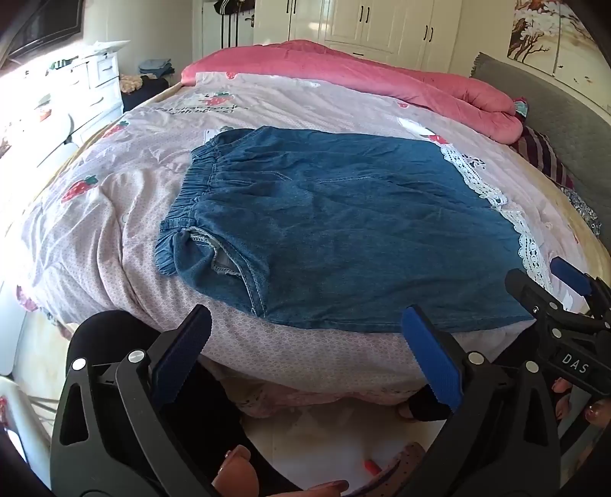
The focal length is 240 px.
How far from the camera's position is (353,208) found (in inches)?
9.59

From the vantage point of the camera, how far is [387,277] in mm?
202

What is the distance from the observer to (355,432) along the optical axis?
467 mm

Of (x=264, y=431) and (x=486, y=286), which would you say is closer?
(x=486, y=286)

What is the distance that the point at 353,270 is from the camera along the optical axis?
0.662 ft

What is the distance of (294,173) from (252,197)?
0.074m

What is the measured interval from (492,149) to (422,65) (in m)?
2.471

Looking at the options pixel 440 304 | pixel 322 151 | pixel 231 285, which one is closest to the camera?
pixel 231 285

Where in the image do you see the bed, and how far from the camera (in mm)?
[114, 214], 216 mm

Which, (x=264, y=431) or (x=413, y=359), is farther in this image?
(x=264, y=431)

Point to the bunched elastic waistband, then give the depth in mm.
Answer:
(198, 184), 238 mm

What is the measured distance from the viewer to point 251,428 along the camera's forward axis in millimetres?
462

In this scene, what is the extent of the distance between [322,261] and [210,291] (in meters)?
0.097

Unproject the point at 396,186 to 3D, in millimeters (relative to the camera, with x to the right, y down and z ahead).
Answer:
(115, -72, 274)

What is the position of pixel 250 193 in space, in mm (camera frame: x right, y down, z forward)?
(-58, -55, 245)

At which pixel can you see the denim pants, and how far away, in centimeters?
(324, 229), 21.9 centimeters

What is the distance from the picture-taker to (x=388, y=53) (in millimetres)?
1925

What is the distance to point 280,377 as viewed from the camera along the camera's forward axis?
7.54 inches

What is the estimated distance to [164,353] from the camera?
2.62 inches

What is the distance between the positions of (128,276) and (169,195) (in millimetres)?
109
